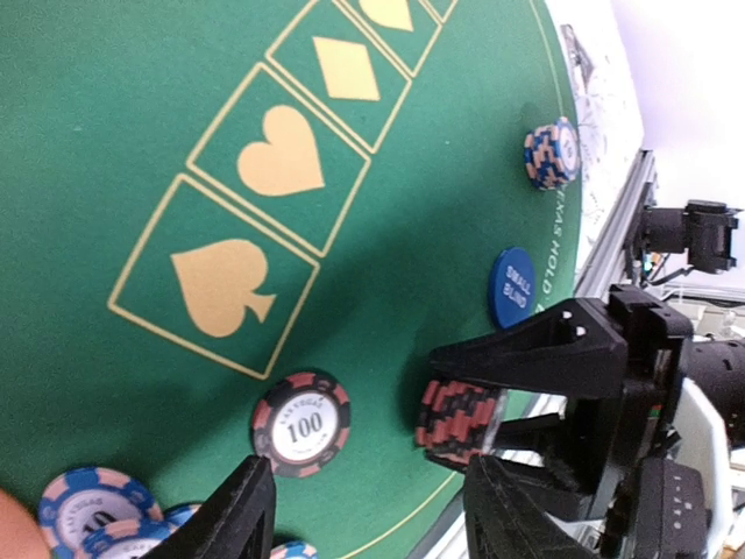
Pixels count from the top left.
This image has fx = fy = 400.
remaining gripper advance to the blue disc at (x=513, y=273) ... 13.0 centimetres
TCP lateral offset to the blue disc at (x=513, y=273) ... right: 8.0 centimetres
